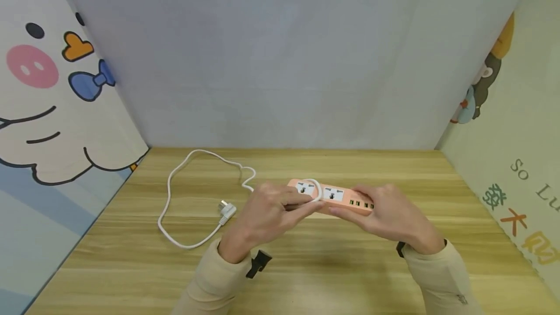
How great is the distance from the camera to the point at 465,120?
65.8 cm

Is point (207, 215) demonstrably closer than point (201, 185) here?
Yes

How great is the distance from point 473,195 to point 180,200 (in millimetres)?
812

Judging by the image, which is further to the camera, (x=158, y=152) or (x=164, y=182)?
(x=158, y=152)

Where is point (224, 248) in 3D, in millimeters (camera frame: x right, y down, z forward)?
(-83, 139, 311)

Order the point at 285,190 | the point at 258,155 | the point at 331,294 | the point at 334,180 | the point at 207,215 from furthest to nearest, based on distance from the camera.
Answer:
1. the point at 258,155
2. the point at 334,180
3. the point at 207,215
4. the point at 331,294
5. the point at 285,190

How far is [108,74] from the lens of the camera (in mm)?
619

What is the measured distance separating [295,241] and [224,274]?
10.08 inches

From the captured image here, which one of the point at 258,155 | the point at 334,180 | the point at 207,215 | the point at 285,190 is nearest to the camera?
the point at 285,190

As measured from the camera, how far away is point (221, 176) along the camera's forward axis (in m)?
0.680

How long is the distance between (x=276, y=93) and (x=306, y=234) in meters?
0.444

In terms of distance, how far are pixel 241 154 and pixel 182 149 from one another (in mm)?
227

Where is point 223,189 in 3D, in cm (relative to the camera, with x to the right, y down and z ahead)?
(-17.3, 10.0, 64.4)

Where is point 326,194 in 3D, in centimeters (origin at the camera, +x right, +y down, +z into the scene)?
(7.0, 6.6, 36.9)

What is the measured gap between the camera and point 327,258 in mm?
495

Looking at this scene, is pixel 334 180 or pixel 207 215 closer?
pixel 207 215

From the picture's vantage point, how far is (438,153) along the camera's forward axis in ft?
2.492

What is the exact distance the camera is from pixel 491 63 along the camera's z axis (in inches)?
22.24

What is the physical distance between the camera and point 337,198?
0.364 m

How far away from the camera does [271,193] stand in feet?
0.969

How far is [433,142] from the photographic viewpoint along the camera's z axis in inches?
29.69

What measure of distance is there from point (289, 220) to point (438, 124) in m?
0.669

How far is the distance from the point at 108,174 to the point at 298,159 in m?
0.553
